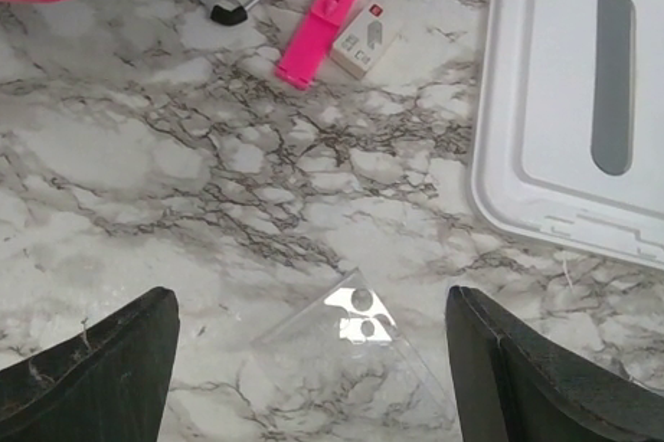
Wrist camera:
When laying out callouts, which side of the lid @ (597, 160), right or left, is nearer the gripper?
left
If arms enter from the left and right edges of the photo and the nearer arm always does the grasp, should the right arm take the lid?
yes
